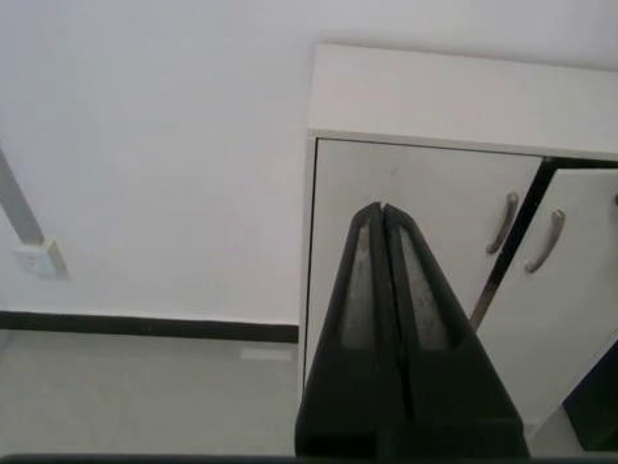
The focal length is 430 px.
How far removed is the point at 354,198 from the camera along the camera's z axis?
41.3cm

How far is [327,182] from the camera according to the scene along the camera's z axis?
1.315ft

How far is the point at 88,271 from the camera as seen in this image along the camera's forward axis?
2.819 feet

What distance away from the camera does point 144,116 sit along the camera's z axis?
2.110 feet

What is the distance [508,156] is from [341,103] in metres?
0.16

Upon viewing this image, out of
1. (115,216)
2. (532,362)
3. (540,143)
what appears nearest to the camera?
(540,143)

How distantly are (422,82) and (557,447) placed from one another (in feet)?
2.56

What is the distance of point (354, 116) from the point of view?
1.284 ft

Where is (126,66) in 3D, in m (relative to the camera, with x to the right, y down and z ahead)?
(-0.243, -0.222, 0.597)

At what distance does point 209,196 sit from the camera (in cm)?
72.8

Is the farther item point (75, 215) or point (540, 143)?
point (75, 215)

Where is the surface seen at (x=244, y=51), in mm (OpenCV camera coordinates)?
(-84, -237, 576)

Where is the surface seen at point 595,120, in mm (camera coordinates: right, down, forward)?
(300, -117, 425)

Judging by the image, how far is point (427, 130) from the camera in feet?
1.25

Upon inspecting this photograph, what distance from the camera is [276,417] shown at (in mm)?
856

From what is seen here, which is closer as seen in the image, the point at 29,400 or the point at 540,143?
the point at 540,143

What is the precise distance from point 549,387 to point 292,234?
19.40 inches

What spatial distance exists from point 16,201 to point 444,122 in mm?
702

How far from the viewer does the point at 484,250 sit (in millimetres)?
459

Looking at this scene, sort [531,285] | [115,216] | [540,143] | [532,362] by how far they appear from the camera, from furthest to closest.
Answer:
[115,216] → [532,362] → [531,285] → [540,143]

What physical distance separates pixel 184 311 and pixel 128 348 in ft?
0.50

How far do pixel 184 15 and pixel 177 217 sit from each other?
331mm

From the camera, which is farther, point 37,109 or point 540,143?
point 37,109
